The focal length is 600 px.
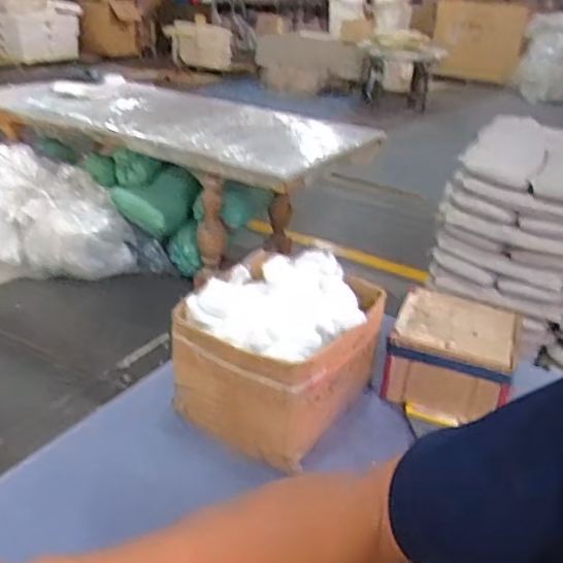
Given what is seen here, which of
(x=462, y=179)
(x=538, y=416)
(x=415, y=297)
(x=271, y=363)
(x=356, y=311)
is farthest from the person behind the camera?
(x=462, y=179)

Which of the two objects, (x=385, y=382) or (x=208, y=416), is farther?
(x=385, y=382)

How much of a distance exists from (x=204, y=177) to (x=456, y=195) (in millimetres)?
1299

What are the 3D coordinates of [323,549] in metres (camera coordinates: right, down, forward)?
(0.025, 0.162, 0.364)

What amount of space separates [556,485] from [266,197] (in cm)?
244.4

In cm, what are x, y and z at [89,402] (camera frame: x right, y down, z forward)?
(-77.2, 48.6, 241.2)

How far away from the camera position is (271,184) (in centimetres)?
252.8

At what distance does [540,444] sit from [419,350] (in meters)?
0.717

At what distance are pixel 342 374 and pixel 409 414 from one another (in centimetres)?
17.7

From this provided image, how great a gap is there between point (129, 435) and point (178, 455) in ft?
0.295

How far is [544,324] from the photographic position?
180.2 cm

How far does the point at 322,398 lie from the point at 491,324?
1.308 ft

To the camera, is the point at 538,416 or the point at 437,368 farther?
the point at 437,368

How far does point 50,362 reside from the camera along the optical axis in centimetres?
247.9

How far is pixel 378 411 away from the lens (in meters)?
1.061

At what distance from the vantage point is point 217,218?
9.075 ft

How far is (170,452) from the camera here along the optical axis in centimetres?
101.4

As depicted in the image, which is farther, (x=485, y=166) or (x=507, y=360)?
(x=485, y=166)

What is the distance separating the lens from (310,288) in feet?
3.207

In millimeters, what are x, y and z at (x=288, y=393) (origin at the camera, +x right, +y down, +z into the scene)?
(10, 160, 861)

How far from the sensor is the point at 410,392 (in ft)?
3.531

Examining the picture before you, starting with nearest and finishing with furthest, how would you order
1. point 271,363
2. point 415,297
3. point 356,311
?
1. point 271,363
2. point 356,311
3. point 415,297

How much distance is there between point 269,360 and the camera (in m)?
0.841
